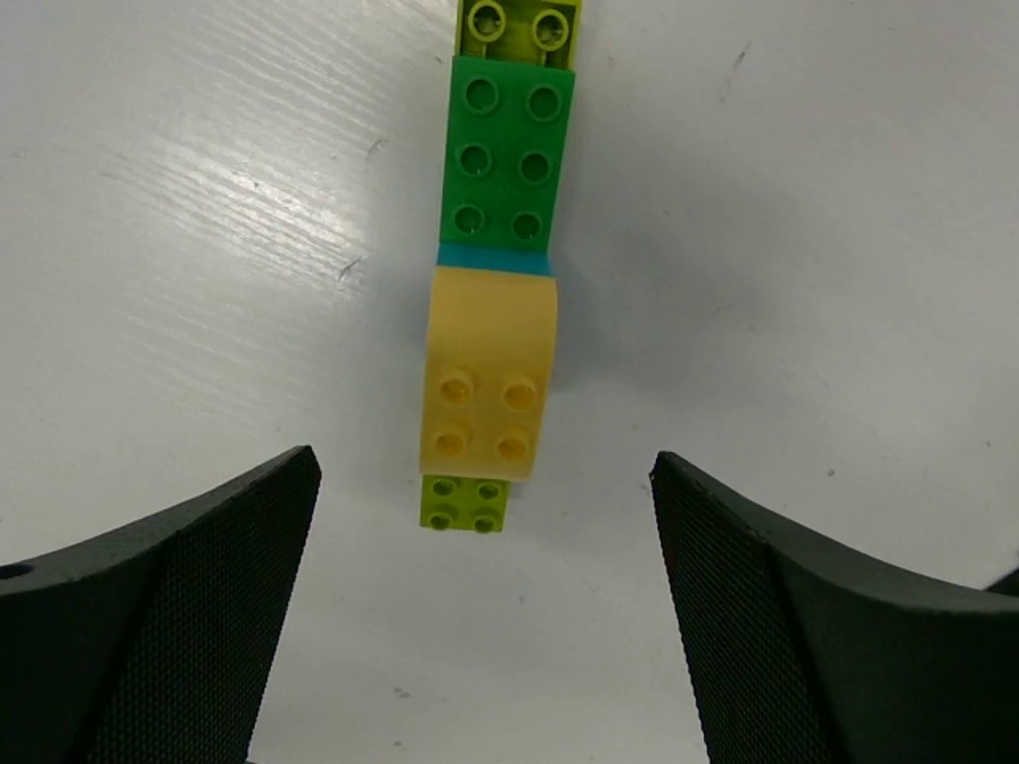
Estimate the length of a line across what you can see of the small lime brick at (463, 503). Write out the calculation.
Physical size ≈ 3.0 cm
Endpoints: (420, 500), (505, 507)
Apparent size = sqrt((505 - 420)^2 + (507 - 500)^2) = 85 px
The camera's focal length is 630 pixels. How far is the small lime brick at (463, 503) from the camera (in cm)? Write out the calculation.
Distance = focal length * physical size / apparent size = 630 * 3.0 / 85 = 22.2 cm
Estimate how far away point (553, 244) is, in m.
0.207
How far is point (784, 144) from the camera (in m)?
0.195
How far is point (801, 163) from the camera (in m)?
0.198
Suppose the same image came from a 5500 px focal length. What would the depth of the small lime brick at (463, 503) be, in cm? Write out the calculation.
Distance = focal length * physical size / apparent size = 5500 * 3.0 / 85 = 194.1 cm
